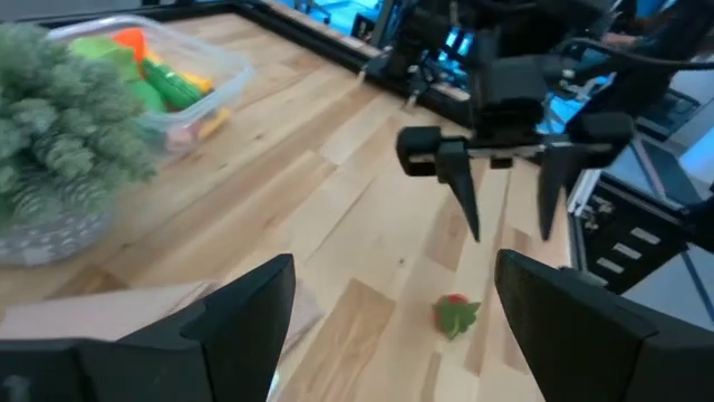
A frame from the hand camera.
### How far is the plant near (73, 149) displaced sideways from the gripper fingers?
6.8 inches left.

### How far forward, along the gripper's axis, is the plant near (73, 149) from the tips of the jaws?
About 4.0 inches.

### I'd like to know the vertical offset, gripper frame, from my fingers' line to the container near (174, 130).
0.3 inches up.

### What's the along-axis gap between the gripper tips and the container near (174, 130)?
About 9.1 inches.

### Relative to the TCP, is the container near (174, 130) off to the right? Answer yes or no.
No.

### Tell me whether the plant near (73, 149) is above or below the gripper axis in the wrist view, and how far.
0.6 inches up.

